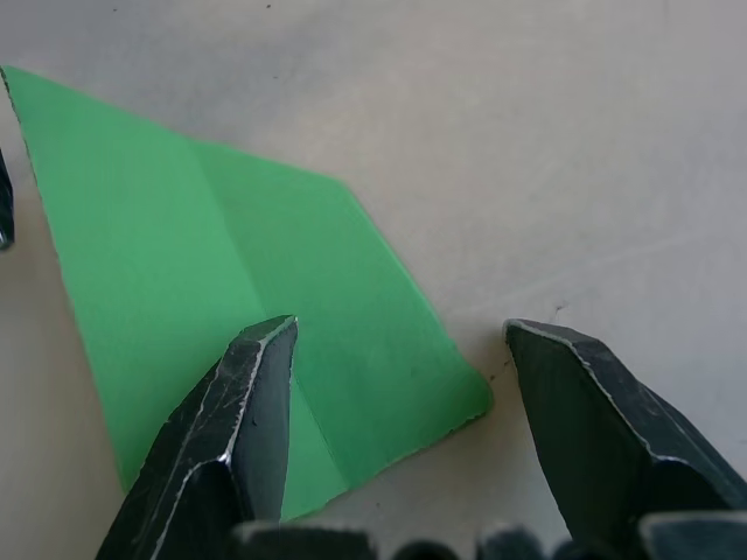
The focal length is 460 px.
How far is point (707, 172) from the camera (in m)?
0.110
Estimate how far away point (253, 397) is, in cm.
6.9
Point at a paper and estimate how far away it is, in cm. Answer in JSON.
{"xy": [209, 268], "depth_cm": 12.1}
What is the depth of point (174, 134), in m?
0.145
